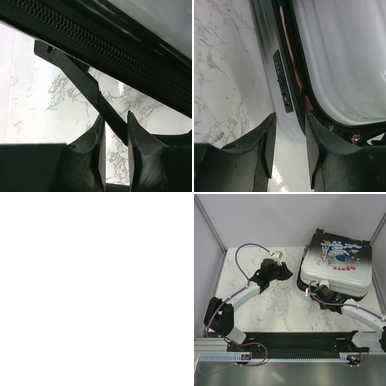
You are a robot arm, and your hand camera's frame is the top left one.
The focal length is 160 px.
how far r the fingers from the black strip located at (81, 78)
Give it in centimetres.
5
